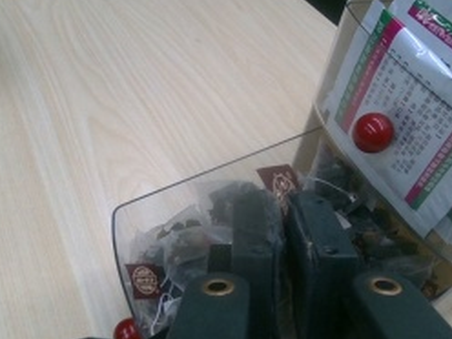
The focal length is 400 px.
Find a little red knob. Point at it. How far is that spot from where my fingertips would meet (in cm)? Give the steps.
Where the fingertips would meet: at (271, 218), depth ≈ 11.2 cm
Little red knob: at (372, 128), depth ≈ 16.6 cm
Ahead = object depth - fingertip depth = 16.6 - 11.2 = 5.4 cm
Right of the fingertips ≈ 4.7 cm
Down from the fingertips ≈ -3.4 cm
Distance = sqrt(ahead^2 + right^2 + down^2) = sqrt(5.4^2 + 4.7^2 + (-3.4)^2) = 7.9 cm
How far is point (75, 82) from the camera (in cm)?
37.5
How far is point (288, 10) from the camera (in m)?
0.541
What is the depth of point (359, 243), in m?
0.230
